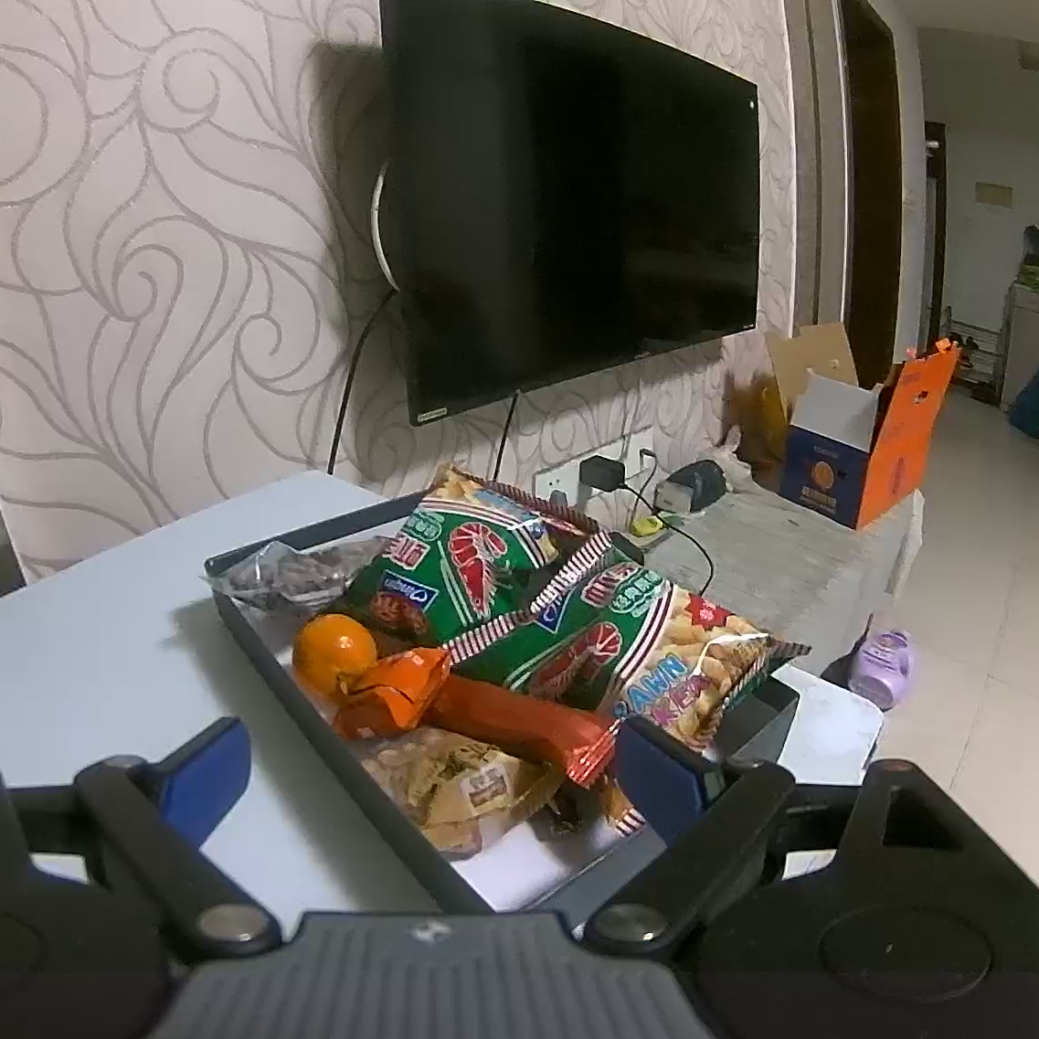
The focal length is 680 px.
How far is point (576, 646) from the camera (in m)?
0.279
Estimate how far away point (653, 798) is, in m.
0.120
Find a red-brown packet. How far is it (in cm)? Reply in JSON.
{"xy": [572, 740], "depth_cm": 24.6}
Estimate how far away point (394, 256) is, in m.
0.674
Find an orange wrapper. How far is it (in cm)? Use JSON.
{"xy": [385, 703], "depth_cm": 28.4}
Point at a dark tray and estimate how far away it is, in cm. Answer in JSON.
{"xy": [603, 876], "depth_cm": 21.7}
